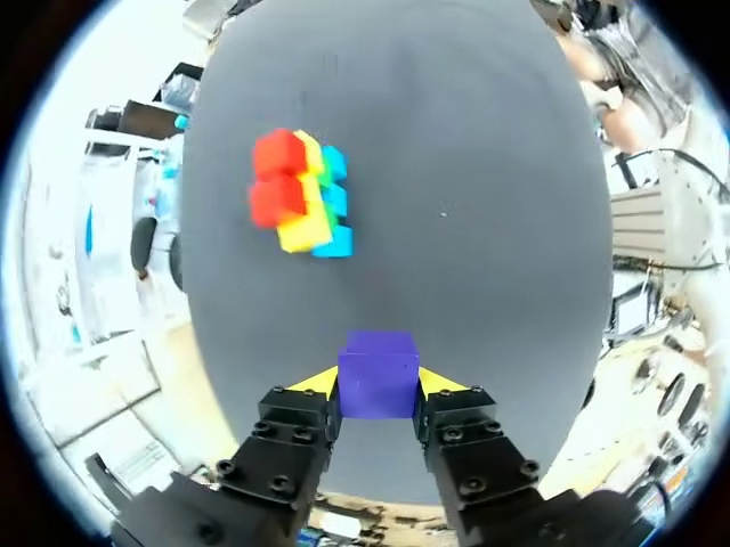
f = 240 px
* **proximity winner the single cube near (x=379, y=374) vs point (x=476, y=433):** point (x=476, y=433)
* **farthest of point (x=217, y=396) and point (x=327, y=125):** point (x=217, y=396)
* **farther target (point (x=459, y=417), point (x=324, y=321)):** point (x=324, y=321)
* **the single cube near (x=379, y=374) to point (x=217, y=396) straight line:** 19.4 inches
